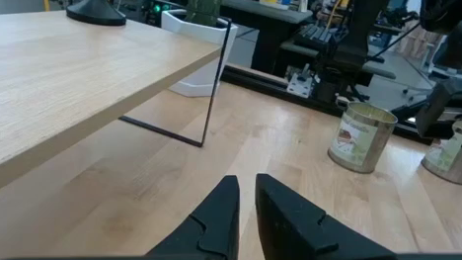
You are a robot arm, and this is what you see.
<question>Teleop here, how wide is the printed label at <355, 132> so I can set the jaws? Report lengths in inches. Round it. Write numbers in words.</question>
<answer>Two inches</answer>
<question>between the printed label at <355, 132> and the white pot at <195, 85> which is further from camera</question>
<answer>The white pot</answer>
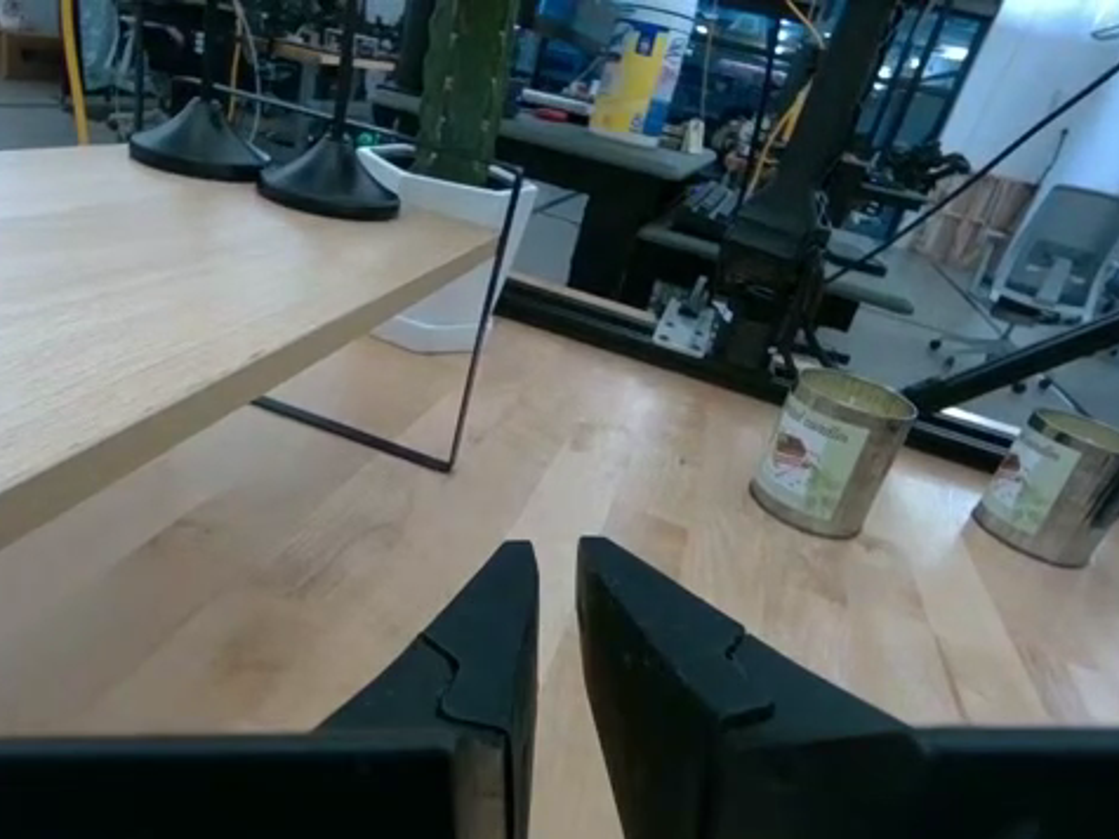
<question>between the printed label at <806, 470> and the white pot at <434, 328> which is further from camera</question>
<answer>The white pot</answer>
